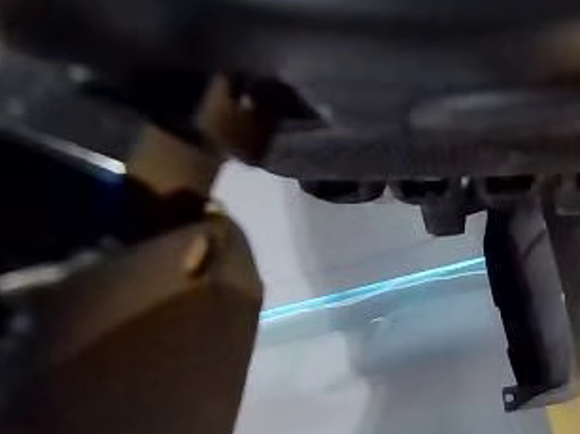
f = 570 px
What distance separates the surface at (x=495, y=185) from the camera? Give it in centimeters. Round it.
9 centimeters

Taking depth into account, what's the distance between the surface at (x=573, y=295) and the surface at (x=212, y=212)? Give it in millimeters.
86 millimeters

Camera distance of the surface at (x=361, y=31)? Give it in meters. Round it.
0.05 meters

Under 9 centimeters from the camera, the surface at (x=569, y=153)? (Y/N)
Y

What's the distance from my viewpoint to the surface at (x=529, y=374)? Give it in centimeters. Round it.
13 centimeters

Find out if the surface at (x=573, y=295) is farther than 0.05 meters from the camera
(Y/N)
Y

